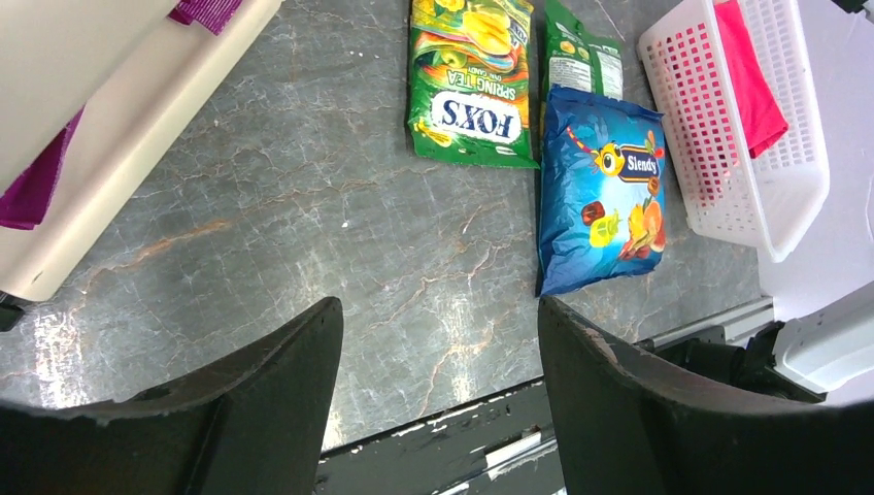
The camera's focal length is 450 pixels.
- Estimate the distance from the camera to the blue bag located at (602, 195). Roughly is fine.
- 43 cm, roughly.
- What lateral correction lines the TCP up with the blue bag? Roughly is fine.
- My estimate is 16 cm right.
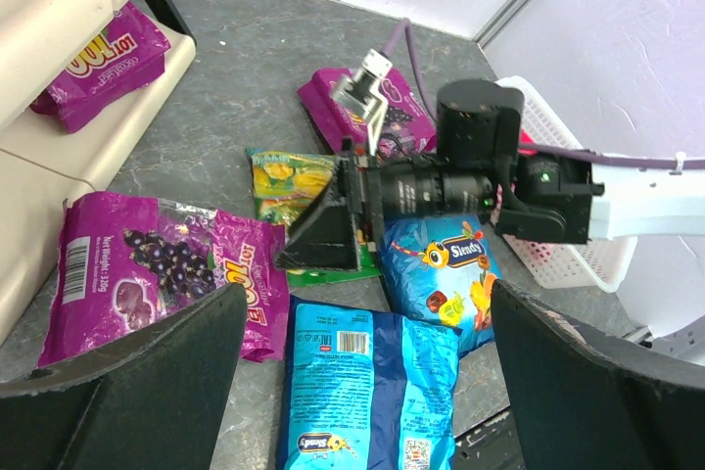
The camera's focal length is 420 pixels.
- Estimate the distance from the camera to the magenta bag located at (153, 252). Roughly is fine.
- 32 cm, roughly.
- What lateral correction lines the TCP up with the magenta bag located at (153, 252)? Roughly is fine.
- My estimate is 17 cm left.
